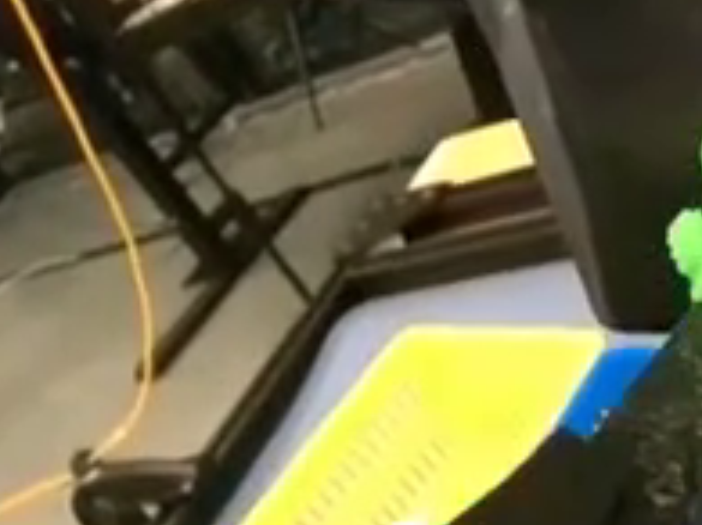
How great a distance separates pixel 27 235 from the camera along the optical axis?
4.602 metres

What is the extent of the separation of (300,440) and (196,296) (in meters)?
2.697

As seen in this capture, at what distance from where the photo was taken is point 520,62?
141 mm

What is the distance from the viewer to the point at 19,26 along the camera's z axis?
2.348m

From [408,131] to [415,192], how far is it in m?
2.658

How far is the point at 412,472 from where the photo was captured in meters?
0.501

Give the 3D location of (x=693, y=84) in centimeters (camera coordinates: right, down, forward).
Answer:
(4.3, -2.2, 14.2)

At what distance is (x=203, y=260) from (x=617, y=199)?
3167mm

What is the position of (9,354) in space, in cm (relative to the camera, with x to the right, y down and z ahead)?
(-96.3, 25.3, 379.2)

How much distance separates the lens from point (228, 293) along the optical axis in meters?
3.196

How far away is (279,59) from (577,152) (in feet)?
13.415

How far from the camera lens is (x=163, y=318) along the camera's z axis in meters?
3.300

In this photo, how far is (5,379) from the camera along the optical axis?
11.934 feet

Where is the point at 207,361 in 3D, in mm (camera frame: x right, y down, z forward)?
(-314, 223, 2923)

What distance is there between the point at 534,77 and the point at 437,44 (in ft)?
12.361

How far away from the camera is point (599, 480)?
0.227 ft

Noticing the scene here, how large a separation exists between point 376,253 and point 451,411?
0.199 m

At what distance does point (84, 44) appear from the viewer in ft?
7.773
